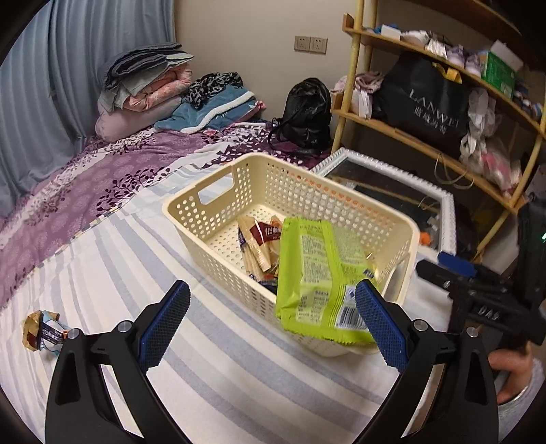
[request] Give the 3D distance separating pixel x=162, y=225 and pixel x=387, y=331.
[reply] ~15.8 inches
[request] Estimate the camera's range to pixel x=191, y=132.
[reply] ~36.8 inches
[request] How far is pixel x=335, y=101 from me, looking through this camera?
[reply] ~23.4 inches
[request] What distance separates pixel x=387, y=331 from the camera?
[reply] ~2.7 inches
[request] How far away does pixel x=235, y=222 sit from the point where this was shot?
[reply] ~14.4 inches
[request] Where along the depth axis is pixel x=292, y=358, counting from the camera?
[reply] ~8.2 inches
